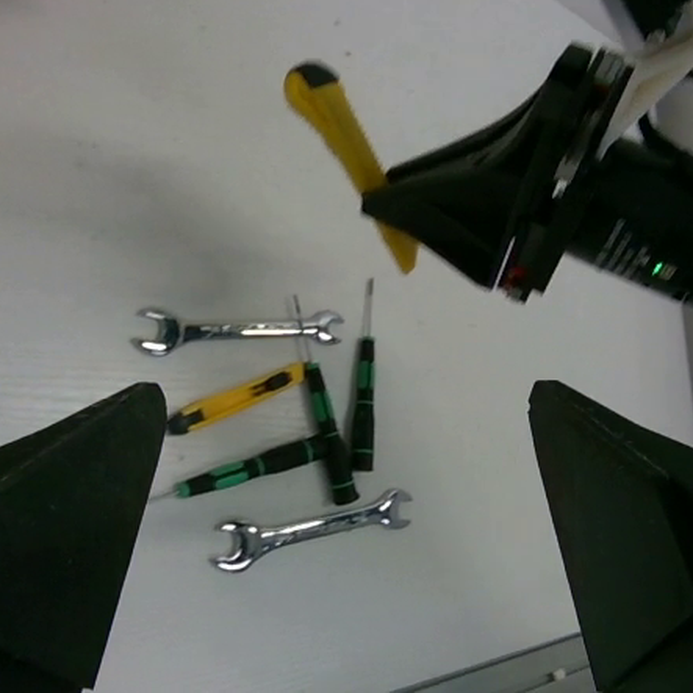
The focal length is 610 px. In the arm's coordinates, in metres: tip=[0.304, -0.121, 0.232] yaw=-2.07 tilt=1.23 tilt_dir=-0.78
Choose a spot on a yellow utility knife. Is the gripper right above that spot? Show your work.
Yellow utility knife: at (313, 91)
Where the gripper would land: (95, 443)
Offset right in the image ≈ 0.041 m
Offset up in the image ≈ 0.150 m
Image right, in the arm's axes = (cos(yaw), sin(yaw)) = (cos(-2.07), sin(-2.07)) = (-0.479, -0.878)
Image up, in the arm's axes = (-sin(yaw), cos(yaw)) = (0.878, -0.479)
Move = offset right × image right + offset up × image up = 0.041 × (-0.479, -0.878) + 0.150 × (0.878, -0.479) = (0.112, -0.108) m
New position = tip + move = (0.304, -0.121) + (0.112, -0.108) = (0.416, -0.229) m
Distance to move = √(0.112² + (-0.108)²) = 0.156 m
Lined up (within 0.02 m)? 0.156 ≥ 0.02, so no
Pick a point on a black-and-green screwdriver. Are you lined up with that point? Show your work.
Black-and-green screwdriver: at (362, 423)
Where the gripper would land: (95, 443)
Offset right in the image ≈ 0.176 m
Offset up in the image ≈ 0.020 m
Image right, in the arm's axes = (cos(yaw), sin(yaw)) = (cos(-2.07), sin(-2.07)) = (-0.479, -0.878)
Image up, in the arm's axes = (-sin(yaw), cos(yaw)) = (0.878, -0.479)
Move = offset right × image right + offset up × image up = 0.176 × (-0.479, -0.878) + 0.020 × (0.878, -0.479) = (-0.067, -0.164) m
New position = tip + move = (0.304, -0.121) + (-0.067, -0.164) = (0.237, -0.285) m
Distance to move = √((-0.067)² + (-0.164)²) = 0.177 m
Lined up (within 0.02 m)? 0.177 ≥ 0.02, so no
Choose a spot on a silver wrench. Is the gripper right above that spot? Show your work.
Silver wrench: at (255, 540)
Where the gripper would land: (95, 443)
Offset right in the image ≈ 0.100 m
Offset up in the image ≈ -0.056 m
Image right, in the arm's axes = (cos(yaw), sin(yaw)) = (cos(-2.07), sin(-2.07)) = (-0.479, -0.878)
Image up, in the arm's axes = (-sin(yaw), cos(yaw)) = (0.878, -0.479)
Move = offset right × image right + offset up × image up = 0.100 × (-0.479, -0.878) + (-0.056) × (0.878, -0.479) = (-0.097, -0.061) m
New position = tip + move = (0.304, -0.121) + (-0.097, -0.061) = (0.207, -0.182) m
Distance to move = √((-0.097)² + (-0.061)²) = 0.115 m
Lined up (within 0.02 m)? 0.115 ≥ 0.02, so no
